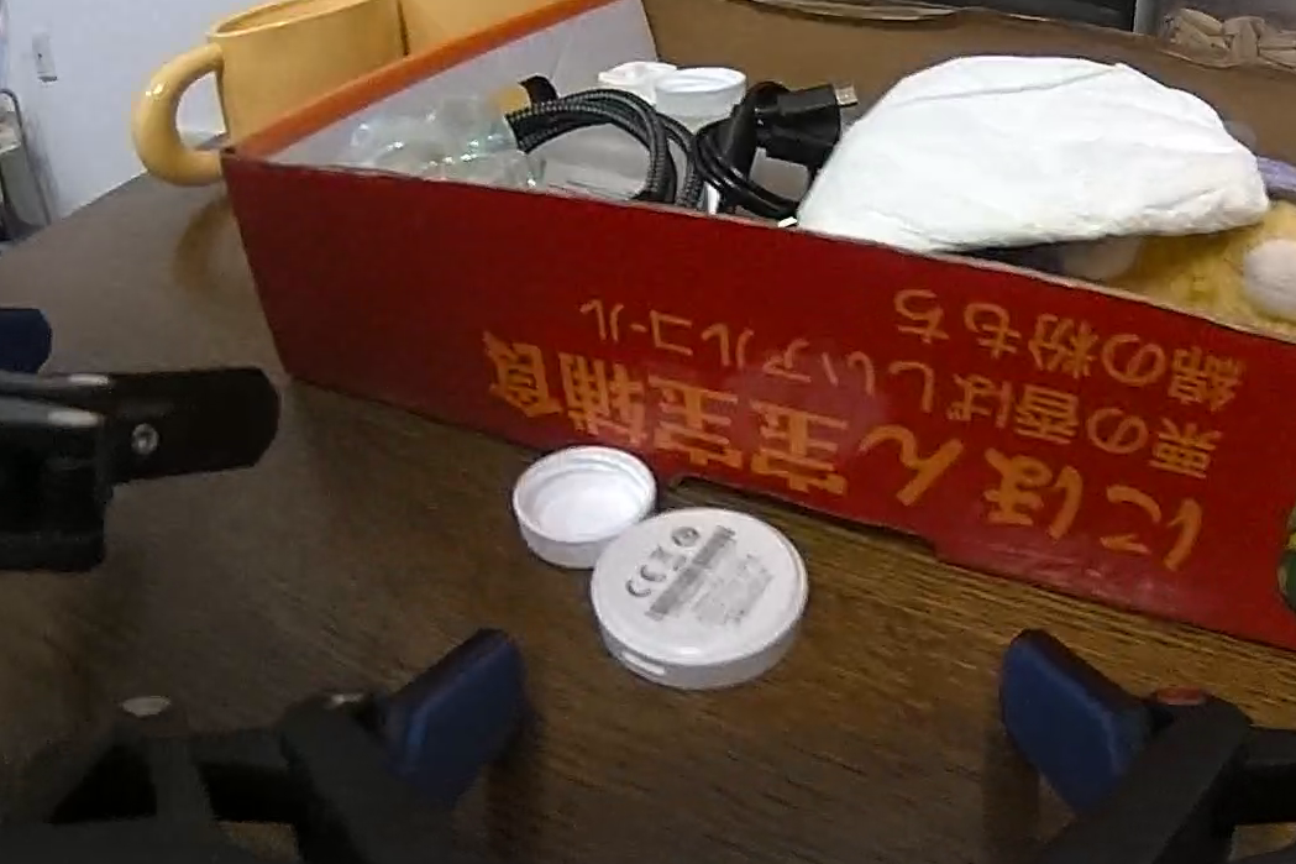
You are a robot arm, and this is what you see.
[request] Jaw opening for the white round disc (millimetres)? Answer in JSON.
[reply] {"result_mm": 41}
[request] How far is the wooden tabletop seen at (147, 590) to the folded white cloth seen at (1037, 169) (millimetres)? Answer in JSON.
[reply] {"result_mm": 225}
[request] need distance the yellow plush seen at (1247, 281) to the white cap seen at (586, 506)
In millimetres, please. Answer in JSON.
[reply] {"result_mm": 157}
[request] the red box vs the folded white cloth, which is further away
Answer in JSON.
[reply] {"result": "folded white cloth"}
